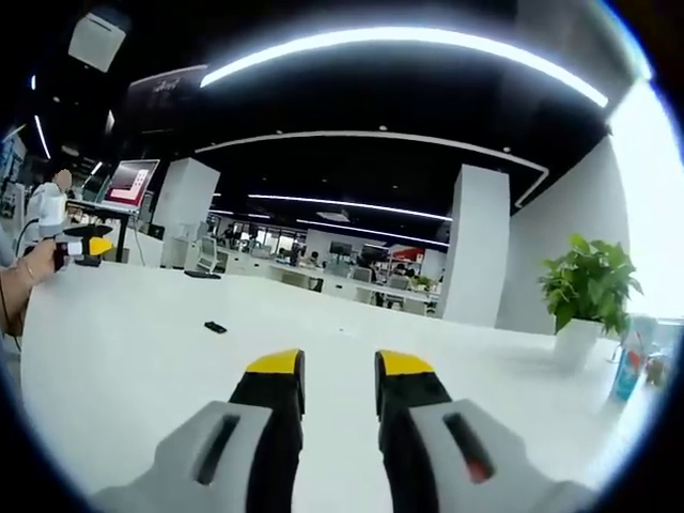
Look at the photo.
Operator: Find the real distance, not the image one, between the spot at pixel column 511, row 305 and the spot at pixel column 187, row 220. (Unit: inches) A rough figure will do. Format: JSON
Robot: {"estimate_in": 228}
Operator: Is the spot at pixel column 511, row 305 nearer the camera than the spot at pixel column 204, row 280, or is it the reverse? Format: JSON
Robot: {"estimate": "spot at pixel column 204, row 280"}
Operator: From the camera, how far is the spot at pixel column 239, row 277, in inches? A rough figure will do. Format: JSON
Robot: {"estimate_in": 39}
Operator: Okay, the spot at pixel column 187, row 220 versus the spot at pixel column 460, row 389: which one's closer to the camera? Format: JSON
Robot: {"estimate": "spot at pixel column 460, row 389"}
